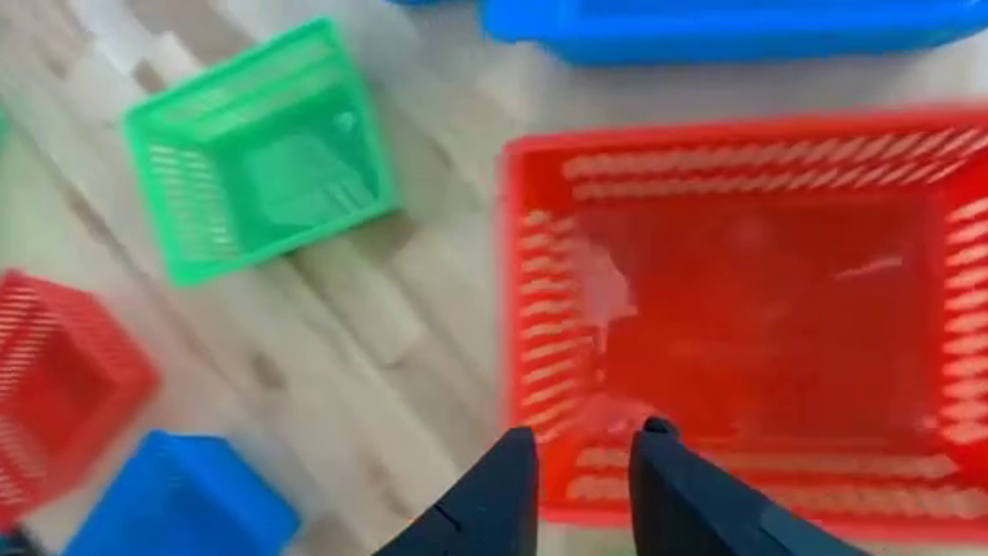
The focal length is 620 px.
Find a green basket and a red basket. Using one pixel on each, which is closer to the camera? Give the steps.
Green basket: pixel (255, 142), depth ≈ 41.8 cm
Red basket: pixel (42, 383), depth ≈ 47.0 cm
Compare the depths: 41.8 < 47.0
Closer: green basket
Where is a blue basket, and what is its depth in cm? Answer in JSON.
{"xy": [192, 522], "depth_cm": 45.0}
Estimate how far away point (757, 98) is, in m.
0.354
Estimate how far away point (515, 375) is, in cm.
18.5
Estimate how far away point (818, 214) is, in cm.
22.6
